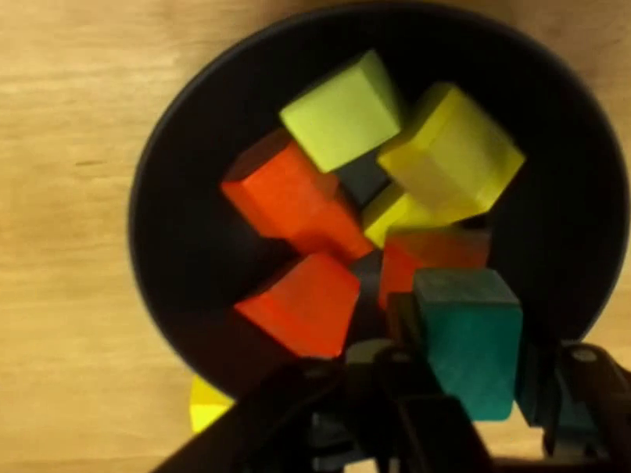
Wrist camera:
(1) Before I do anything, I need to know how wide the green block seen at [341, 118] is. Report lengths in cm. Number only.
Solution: 3.9
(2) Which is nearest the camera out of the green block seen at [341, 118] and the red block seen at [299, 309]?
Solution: green block
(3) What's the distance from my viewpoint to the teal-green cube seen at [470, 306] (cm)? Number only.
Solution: 14.4
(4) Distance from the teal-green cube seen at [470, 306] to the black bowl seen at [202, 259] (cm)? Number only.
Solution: 12.8
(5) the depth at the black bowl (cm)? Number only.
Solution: 23.1
